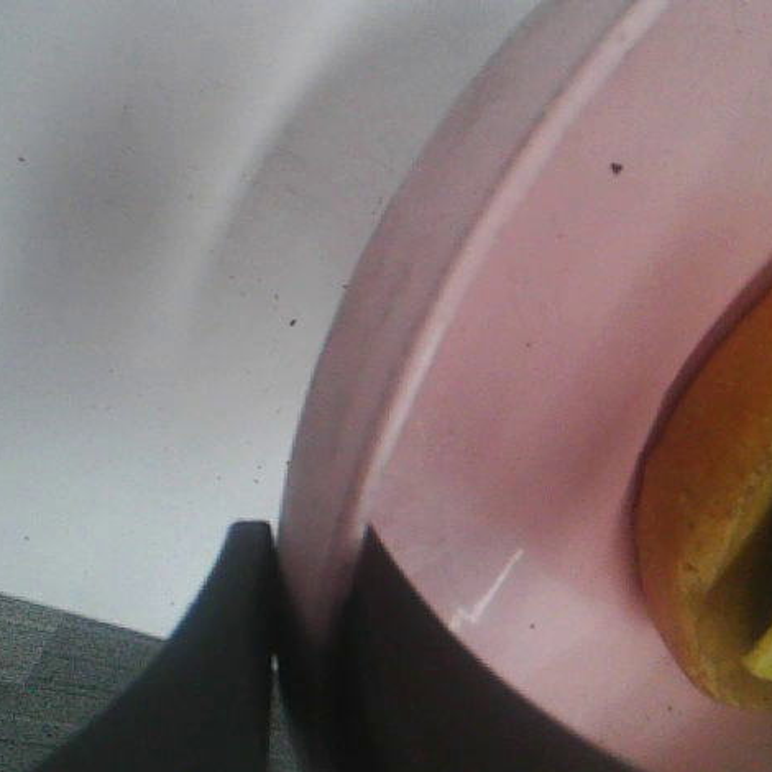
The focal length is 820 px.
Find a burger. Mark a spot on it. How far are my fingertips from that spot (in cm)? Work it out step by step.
Where the fingertips would meet: pixel (281, 576), depth ≈ 12.0 cm
Burger: pixel (736, 524), depth ≈ 13.6 cm
Forward = object depth − fingertip depth = 13.6 − 12.0 = 1.6 cm
Right of the fingertips ≈ 7.5 cm
Down from the fingertips ≈ -0.5 cm
Total distance = √(forward² + right² + down²) = √(1.6² + 7.5² + (-0.5)²) = 7.7 cm
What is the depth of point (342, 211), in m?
0.214
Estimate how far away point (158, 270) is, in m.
0.193
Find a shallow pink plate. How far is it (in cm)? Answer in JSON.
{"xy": [528, 413], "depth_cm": 13.2}
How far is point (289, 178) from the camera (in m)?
0.203
